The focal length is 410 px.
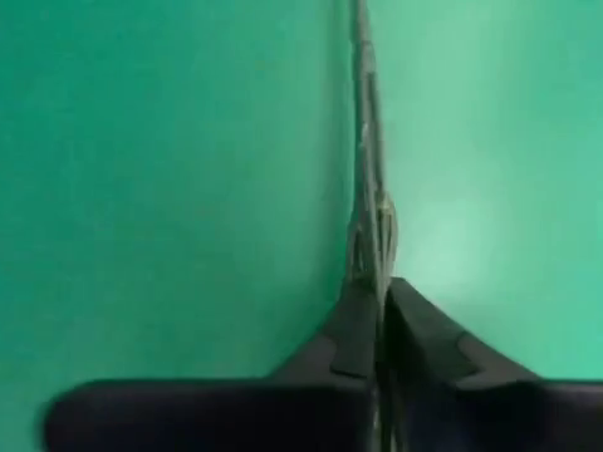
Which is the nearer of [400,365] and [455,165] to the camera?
[400,365]

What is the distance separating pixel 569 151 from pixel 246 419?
14.7cm

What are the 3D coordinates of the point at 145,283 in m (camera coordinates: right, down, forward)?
(-0.048, 0.018, 0.130)

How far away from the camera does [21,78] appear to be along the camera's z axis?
139mm

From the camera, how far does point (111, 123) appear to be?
137 mm

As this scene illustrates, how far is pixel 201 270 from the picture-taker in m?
0.13

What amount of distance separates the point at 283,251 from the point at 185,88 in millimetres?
63

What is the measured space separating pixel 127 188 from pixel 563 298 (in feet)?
0.48

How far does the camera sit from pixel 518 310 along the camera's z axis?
12.7 cm

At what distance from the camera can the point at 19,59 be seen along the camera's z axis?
140mm

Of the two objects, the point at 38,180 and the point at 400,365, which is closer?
the point at 400,365

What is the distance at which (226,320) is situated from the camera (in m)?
0.13

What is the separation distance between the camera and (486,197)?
0.13 metres

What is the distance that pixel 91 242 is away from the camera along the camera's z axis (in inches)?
5.19

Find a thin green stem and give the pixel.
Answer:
[367,188]

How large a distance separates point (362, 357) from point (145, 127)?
0.11m

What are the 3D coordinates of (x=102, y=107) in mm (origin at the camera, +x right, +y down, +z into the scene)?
(-64, -38, 137)
